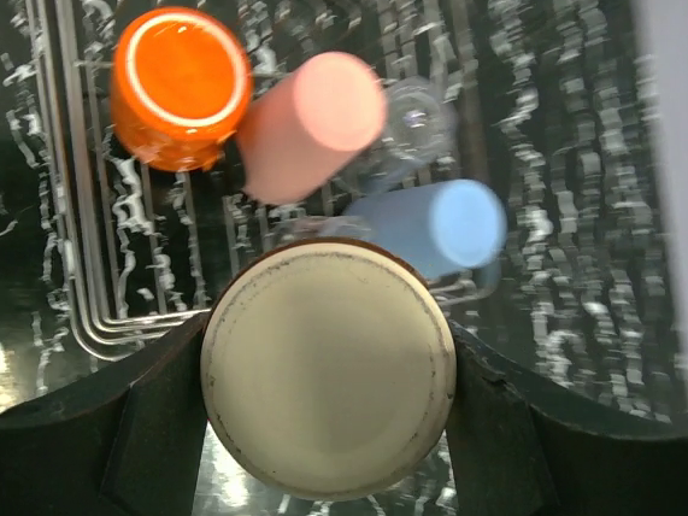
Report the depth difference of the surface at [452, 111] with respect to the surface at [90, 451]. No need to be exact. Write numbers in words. Eighteen inches
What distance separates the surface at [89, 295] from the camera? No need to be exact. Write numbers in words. Fourteen inches
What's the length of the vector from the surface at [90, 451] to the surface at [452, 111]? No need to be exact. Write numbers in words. Twenty inches
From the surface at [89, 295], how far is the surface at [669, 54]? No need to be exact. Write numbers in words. Thirty-two inches
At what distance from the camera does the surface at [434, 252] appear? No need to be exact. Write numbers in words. Thirteen inches
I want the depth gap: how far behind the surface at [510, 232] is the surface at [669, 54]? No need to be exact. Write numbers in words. Six inches
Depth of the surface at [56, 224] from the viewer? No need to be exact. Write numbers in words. Fourteen inches
